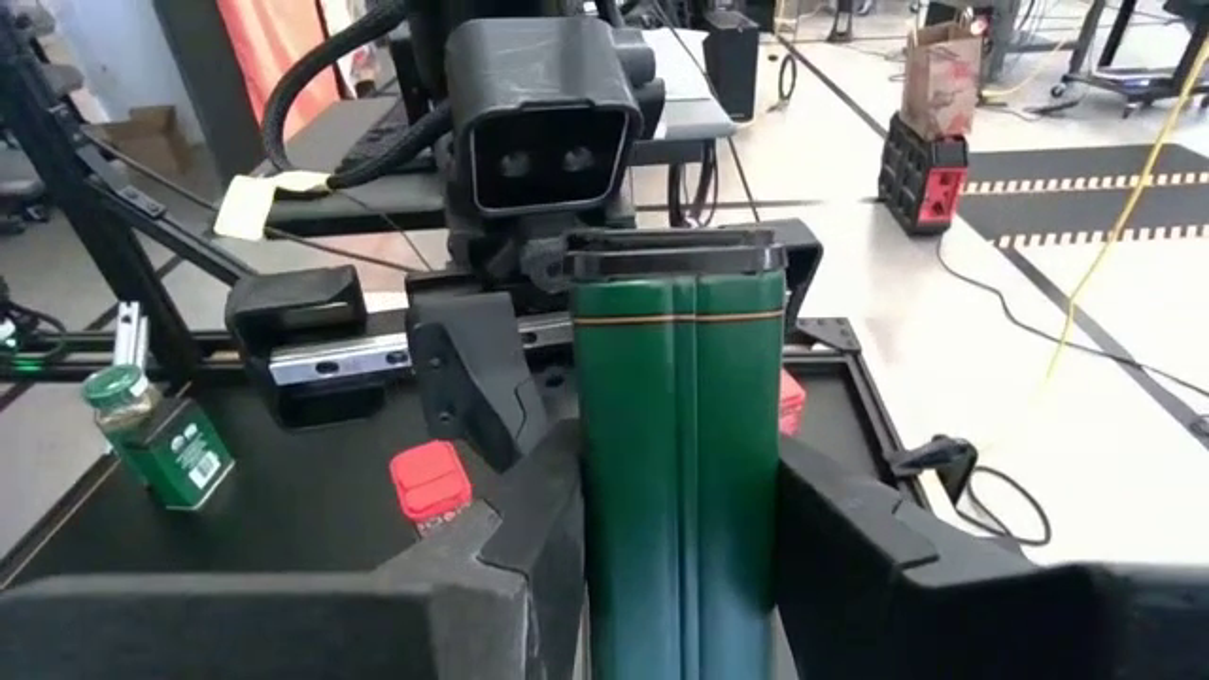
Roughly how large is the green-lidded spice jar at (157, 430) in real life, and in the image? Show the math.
True size: about 13.5 cm
Edge pixels: (103, 371), (212, 489)
Size in pixels = sqrt((212 - 103)^2 + (489 - 371)^2) = 161 px
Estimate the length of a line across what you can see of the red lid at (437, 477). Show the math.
True size: about 4.9 cm
Edge pixels: (398, 491), (464, 469)
Size in pixels = sqrt((464 - 398)^2 + (491 - 469)^2) = 70 px
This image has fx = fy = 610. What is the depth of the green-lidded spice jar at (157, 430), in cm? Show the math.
Depth = focal length * true size / size in pixels = 610 * 13.5 / 161 = 51.1 cm
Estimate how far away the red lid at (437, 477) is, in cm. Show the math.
Depth = focal length * true size / size in pixels = 610 * 4.9 / 70 = 42.7 cm
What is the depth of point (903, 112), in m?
3.037
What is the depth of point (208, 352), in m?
0.699
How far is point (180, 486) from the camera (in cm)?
52.0
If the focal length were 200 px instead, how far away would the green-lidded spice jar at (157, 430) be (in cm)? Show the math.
Depth = focal length * true size / size in pixels = 200 * 13.5 / 161 = 16.8 cm
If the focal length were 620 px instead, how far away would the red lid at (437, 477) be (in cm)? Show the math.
Depth = focal length * true size / size in pixels = 620 * 4.9 / 70 = 43.4 cm
